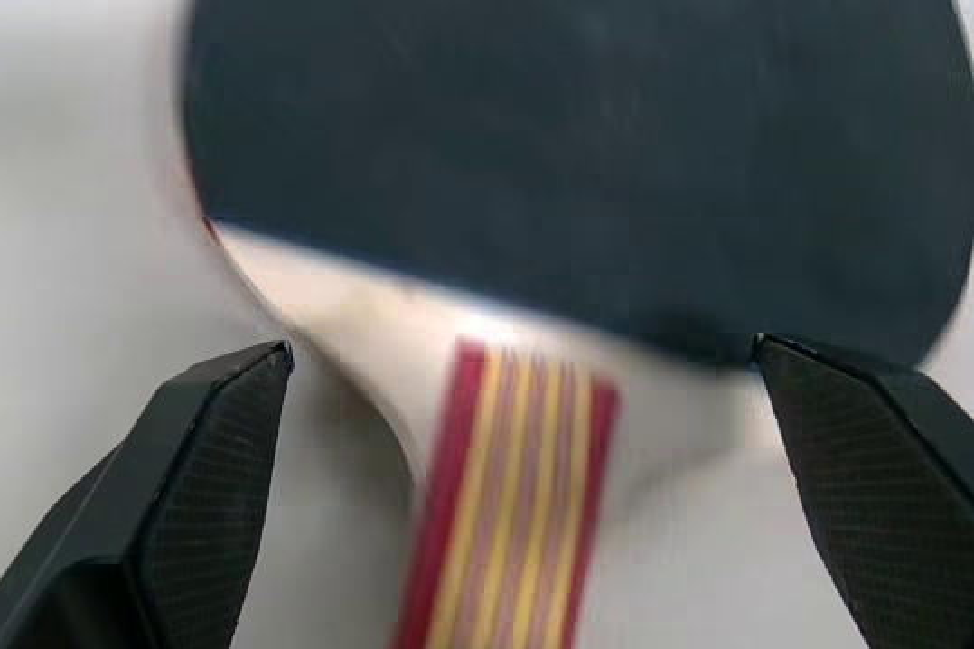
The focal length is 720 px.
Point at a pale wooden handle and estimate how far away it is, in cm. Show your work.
Pixel: (499, 528)
Edges: (419, 533), (586, 571)
Size in pixels = sqrt((586 - 419)^2 + (571 - 533)^2) = 171 px
Actual size ≈ 2.5 cm
Depth = focal length * actual size / size in pixels = 720 * 2.5 / 171 = 10.5 cm
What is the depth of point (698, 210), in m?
0.128
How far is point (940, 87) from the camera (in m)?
0.144
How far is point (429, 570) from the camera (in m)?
0.097
